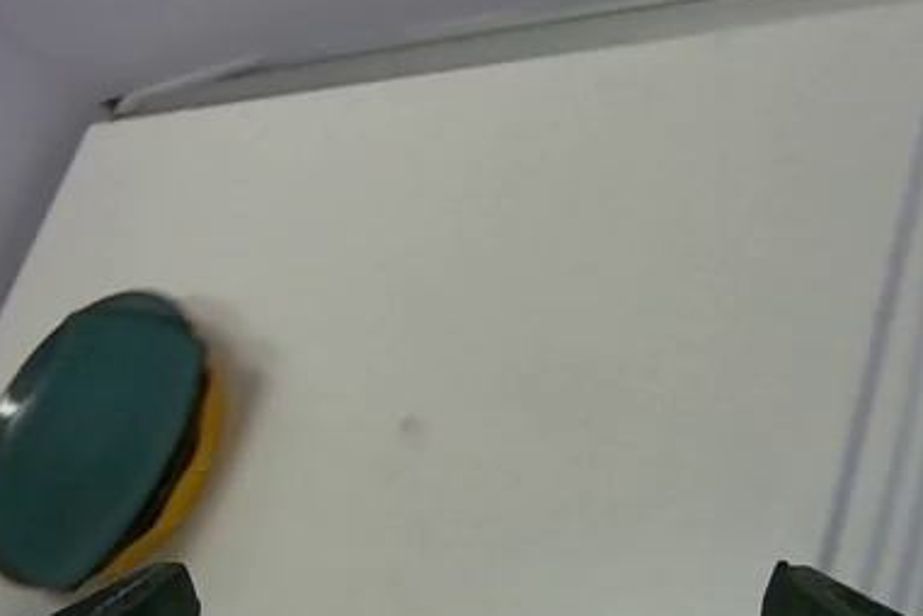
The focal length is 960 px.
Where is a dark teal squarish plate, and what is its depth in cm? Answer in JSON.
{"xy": [90, 420], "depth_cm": 61.8}
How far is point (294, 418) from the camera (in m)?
0.582
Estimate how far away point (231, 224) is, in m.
0.697
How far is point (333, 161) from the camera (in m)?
0.667
